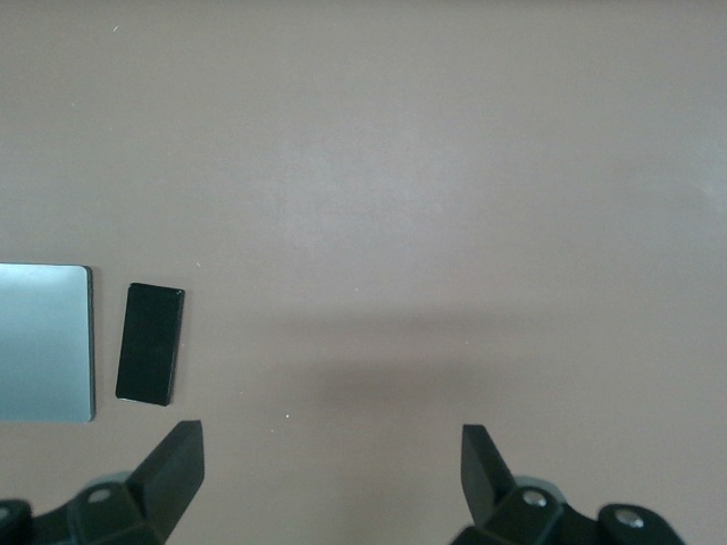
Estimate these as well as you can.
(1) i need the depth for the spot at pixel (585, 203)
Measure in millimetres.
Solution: 564 mm
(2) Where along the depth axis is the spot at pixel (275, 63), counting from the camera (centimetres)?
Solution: 55.5 cm
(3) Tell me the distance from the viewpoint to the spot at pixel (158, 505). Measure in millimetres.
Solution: 118 mm
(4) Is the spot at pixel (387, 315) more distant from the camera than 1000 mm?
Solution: no
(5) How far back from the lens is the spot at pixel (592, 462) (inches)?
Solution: 23.2 in
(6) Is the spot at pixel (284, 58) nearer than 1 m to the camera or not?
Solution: yes
